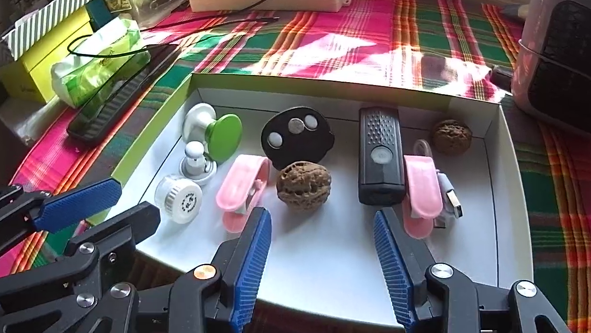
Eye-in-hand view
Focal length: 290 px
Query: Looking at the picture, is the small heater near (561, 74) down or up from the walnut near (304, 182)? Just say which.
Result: up
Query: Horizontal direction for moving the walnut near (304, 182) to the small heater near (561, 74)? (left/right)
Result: right
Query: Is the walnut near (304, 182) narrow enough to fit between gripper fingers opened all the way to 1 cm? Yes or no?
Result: no
